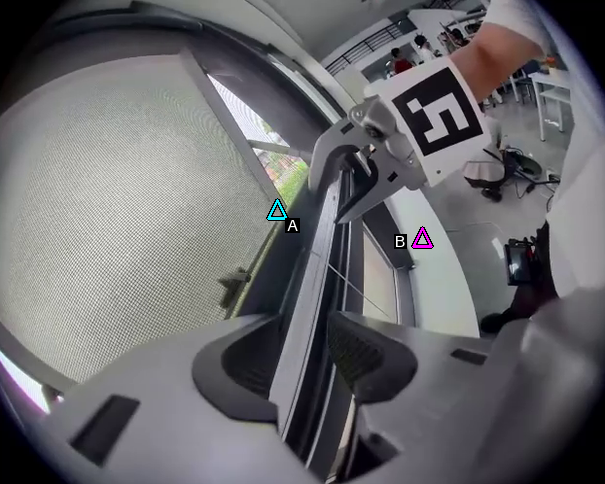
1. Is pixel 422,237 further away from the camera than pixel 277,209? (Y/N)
Y.
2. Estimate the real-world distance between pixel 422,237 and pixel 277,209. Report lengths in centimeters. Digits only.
93.2
